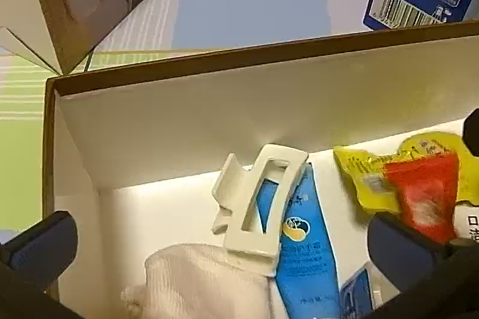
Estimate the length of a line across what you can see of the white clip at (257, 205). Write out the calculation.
True size ≈ 4.7 cm
Endpoints: (212, 192), (284, 213)
Size in the image = sqrt((284 - 212)^2 + (213 - 192)^2) = 75 px
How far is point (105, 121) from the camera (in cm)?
24.5
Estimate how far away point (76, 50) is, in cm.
37.2
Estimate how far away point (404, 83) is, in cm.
28.3
